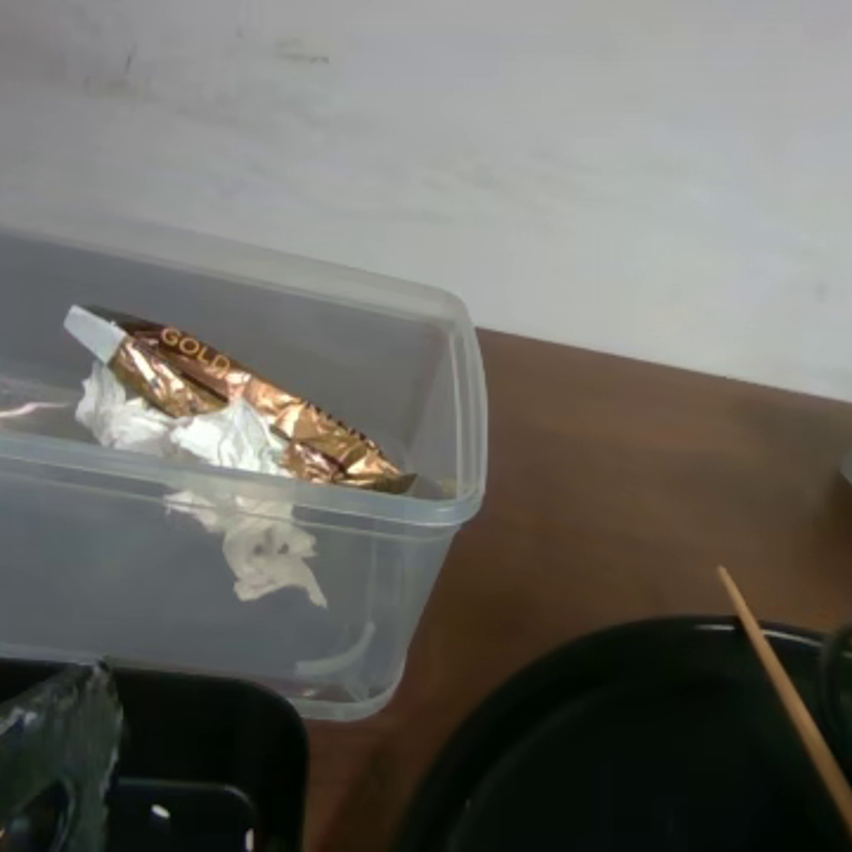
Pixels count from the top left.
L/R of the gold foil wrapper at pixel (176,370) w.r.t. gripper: left
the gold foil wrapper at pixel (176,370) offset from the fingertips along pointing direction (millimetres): 255
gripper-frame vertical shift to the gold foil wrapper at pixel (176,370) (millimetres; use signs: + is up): -58
